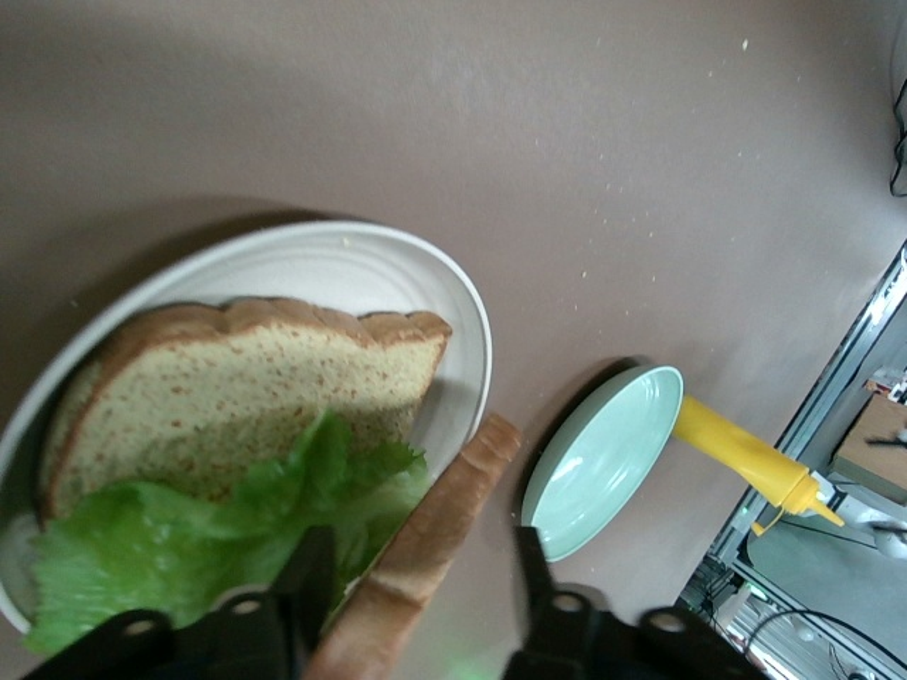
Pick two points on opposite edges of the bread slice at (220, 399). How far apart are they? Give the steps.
True size ≈ 14.3 cm
Edges: (52, 418), (432, 376)
Apparent size = √((432 − 52)² + (418 − 376)²) = 382 px
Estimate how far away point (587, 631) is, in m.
0.107
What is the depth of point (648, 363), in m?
0.493
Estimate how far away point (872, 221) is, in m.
0.838
